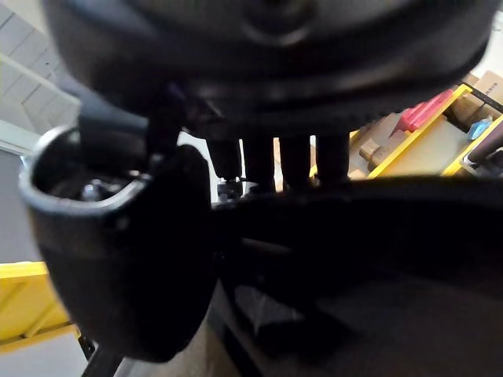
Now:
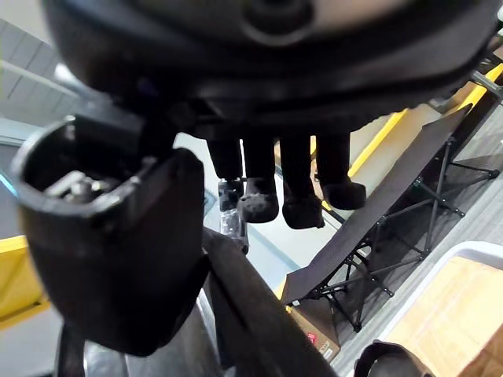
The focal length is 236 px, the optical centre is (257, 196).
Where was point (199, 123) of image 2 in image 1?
on the gripper
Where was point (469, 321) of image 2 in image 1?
out of view
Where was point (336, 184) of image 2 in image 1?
moved
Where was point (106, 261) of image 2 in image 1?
on the gripper
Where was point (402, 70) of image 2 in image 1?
on the gripper
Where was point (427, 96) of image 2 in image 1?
on the gripper
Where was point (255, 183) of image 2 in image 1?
moved
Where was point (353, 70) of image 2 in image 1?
on the gripper
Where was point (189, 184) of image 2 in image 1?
on the gripper
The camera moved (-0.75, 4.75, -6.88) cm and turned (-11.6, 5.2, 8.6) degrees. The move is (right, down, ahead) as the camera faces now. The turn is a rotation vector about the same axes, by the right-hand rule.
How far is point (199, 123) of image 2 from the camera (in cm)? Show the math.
Match in image 1: it moves with the camera, so can't triangulate
Depth by eye ≈ 6.7 cm
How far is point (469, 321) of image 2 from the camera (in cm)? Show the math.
Match in image 1: out of view, so can't triangulate
Depth by eye ≈ 30.4 cm
